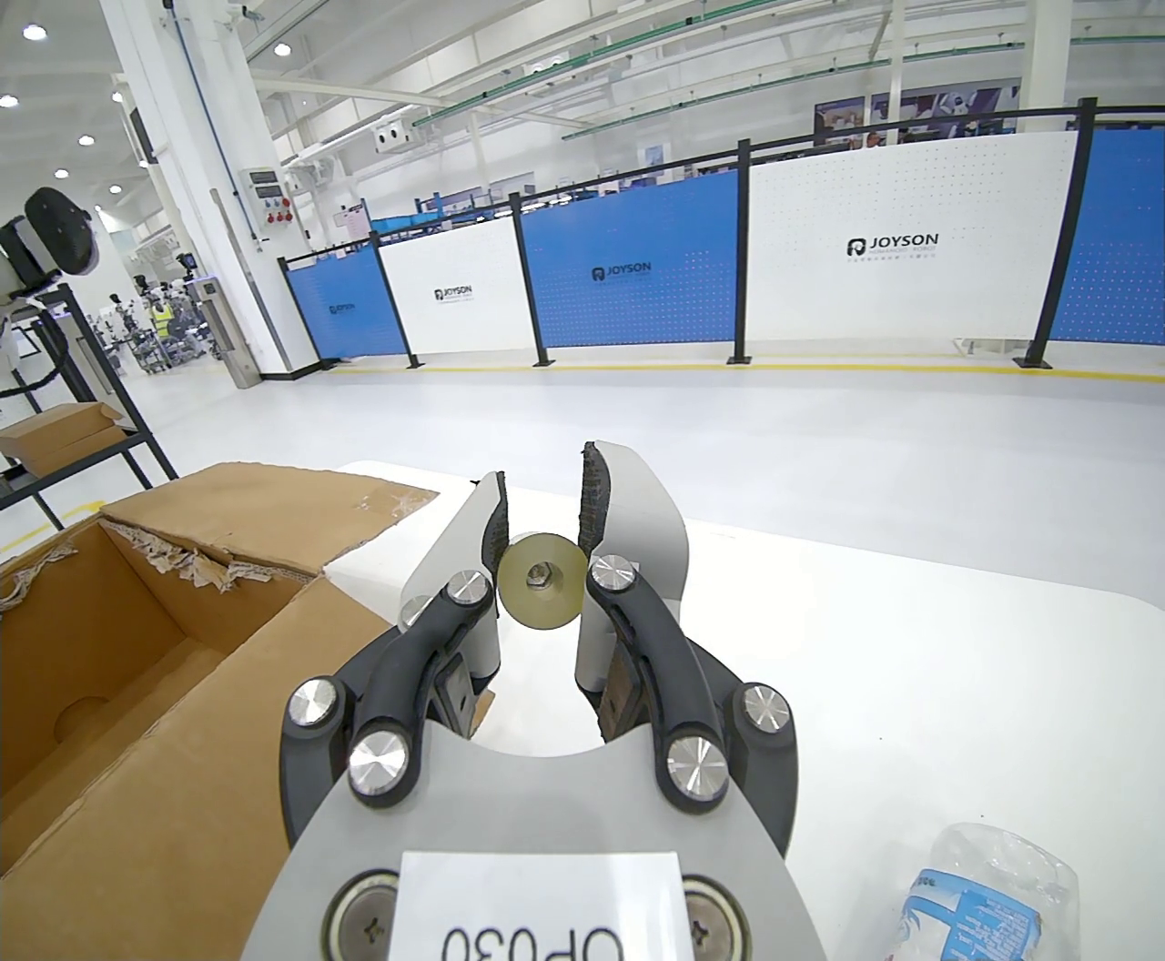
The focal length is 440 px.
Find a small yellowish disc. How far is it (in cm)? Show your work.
Location: (539, 591)
Edges: (535, 628), (546, 533)
Apparent size = sqrt((546 - 535)^2 + (628 - 533)^2) = 96 px
Physical size ≈ 2.5 cm
Distance from the camera = focal length * physical size / apparent size = 440 * 2.5 / 96 = 11.5 cm
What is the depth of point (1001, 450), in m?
1.47
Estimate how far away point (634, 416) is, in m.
2.26
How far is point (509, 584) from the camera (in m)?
0.12
